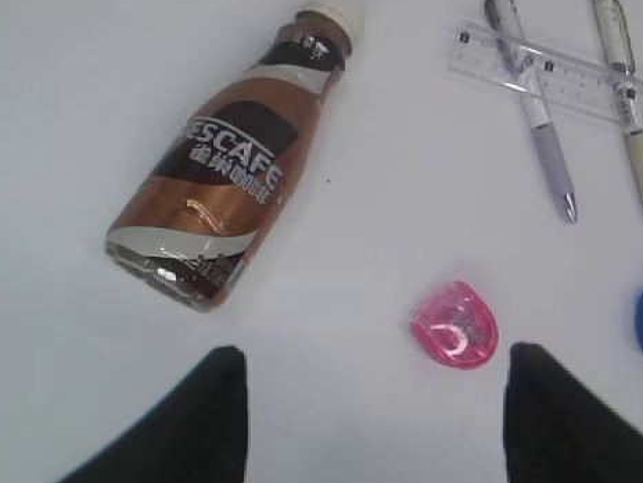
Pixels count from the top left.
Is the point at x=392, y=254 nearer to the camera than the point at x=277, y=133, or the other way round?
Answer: The point at x=277, y=133.
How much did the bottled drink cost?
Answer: I can't tell the drink's price from the photo.
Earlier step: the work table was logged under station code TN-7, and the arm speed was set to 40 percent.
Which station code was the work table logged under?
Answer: TN-7
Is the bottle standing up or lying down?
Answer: Lying on its side.
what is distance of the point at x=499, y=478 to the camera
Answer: Roughly 349 mm.
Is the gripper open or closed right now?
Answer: It's open.
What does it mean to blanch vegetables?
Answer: Boil briefly, then chill in ice water.
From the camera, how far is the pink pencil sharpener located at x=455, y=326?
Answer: Roughly 338 mm.
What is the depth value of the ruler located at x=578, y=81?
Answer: Roughly 369 mm.
